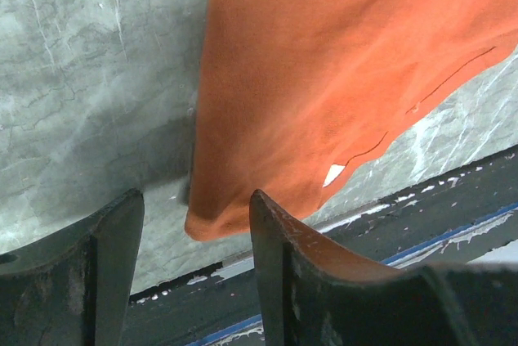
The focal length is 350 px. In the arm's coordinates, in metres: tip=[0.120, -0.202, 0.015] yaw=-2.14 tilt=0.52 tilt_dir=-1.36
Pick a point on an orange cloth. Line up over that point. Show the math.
Orange cloth: at (350, 37)
Going straight down, the gripper lands at: (193, 193)
Gap right in the picture ≈ 0.062 m
Gap up in the picture ≈ 0.061 m
Picture right, in the arm's axes = (cos(yaw), sin(yaw)) = (cos(-2.14), sin(-2.14)) = (-0.539, -0.842)
Picture up, in the arm's axes = (-sin(yaw), cos(yaw)) = (0.842, -0.539)
Move = gap right × picture right + gap up × picture up = 0.062 × (-0.539, -0.842) + 0.061 × (0.842, -0.539) = (0.018, -0.085) m
New position = tip + move = (0.120, -0.202) + (0.018, -0.085) = (0.138, -0.287) m
Distance to move = √(0.018² + (-0.085)²) = 0.087 m
Lined up before moving (within 0.02 m)? 0.087 ≥ 0.02, so no
